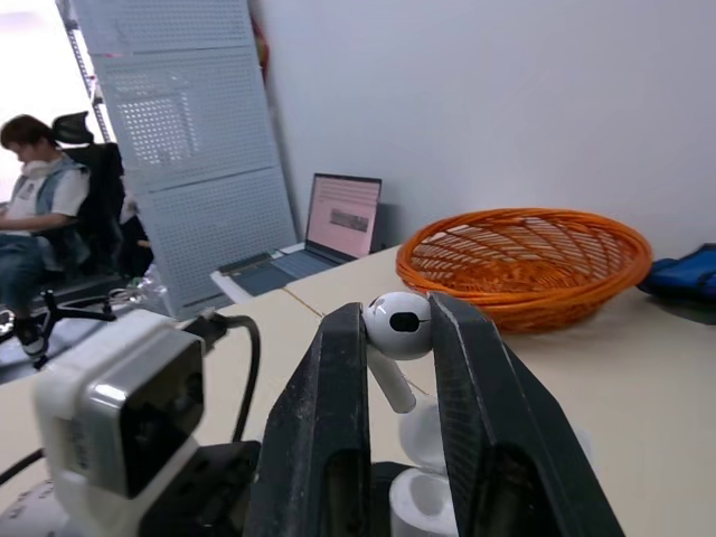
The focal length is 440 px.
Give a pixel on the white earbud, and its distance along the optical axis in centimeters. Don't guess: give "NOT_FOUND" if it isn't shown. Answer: (399,324), 9.4 cm
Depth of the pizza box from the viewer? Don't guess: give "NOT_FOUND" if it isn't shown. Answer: NOT_FOUND
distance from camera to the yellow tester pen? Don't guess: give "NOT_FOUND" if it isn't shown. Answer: NOT_FOUND
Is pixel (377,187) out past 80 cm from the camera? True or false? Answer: True
